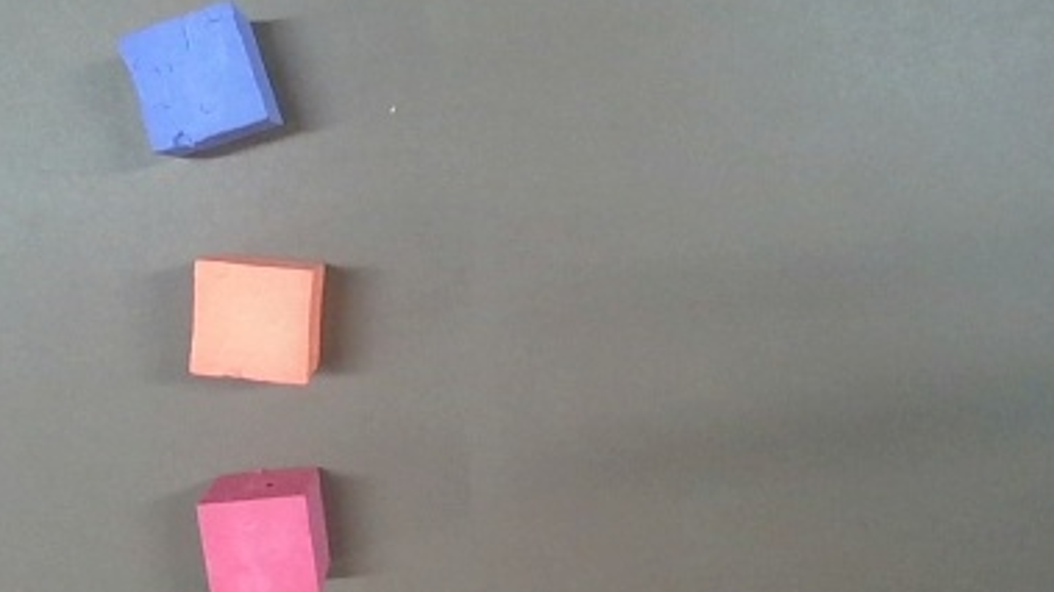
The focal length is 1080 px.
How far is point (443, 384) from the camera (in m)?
0.622
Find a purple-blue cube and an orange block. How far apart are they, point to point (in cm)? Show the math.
Purple-blue cube: at (198, 79), depth ≈ 53.3 cm
Orange block: at (257, 323), depth ≈ 55.9 cm
Offset in the image plane ≈ 12.2 cm
Depth offset = 55.9 - 53.3 = 2.6 cm
Distance = sqrt(offset in the image plane^2 + depth offset^2) = sqrt(12.2^2 + 2.6^2) = 12.5 cm
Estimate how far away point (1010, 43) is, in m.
0.576
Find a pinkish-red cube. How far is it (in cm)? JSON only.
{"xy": [262, 535], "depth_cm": 58.2}
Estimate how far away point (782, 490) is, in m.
0.629
